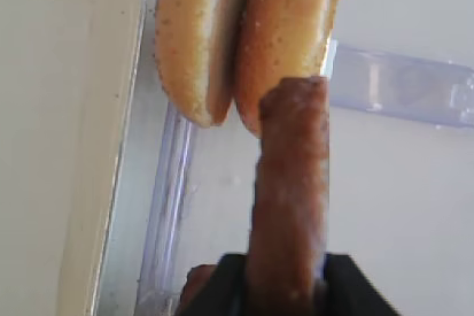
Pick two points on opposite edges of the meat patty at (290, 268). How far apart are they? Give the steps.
Physical size ~ 1.4 cm
Edges: (245, 267), (321, 269)
Size in the image = sqrt((321 - 245)**2 + (269 - 267)**2) = 76 px
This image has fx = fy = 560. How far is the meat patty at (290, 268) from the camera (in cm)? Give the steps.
Depth = focal length * physical size / size in the image = 560 * 1.4 / 76 = 10.3 cm
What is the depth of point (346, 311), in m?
0.09
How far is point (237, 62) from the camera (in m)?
0.23
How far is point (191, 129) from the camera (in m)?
0.30
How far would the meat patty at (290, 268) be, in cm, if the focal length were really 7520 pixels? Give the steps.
Depth = focal length * physical size / size in the image = 7520 * 1.4 / 76 = 138.5 cm
